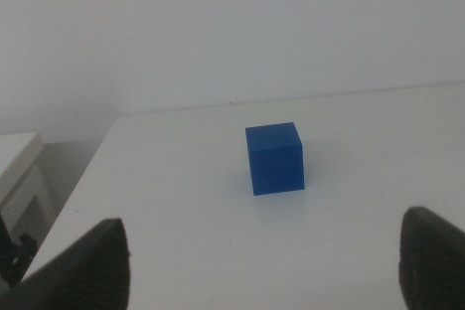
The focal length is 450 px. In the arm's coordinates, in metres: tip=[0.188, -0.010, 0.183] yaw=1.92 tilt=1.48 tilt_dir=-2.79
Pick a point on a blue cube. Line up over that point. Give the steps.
Blue cube: pixel (274, 159)
Going straight down, the gripper lands: below the image
Gap right in the image ≈ 0.007 m
Gap up in the image ≈ 0.271 m
Image right, in the arm's axes = (cos(yaw), sin(yaw)) = (cos(1.92), sin(1.92)) = (-0.342, 0.940)
Image up, in the arm's axes = (-sin(yaw), cos(yaw)) = (-0.940, -0.342)
Move = gap right × image right + gap up × image up = 0.007 × (-0.342, 0.940) + 0.271 × (-0.940, -0.342) = (-0.257, -0.086) m
Goal = tip + move = (0.188, -0.010) + (-0.257, -0.086) = (-0.069, -0.096) m
Length of the move = √((-0.257)² + (-0.086)²) = 0.271 m
Lined up before the move (within 0.02 m)? 0.271 ≥ 0.02, so no
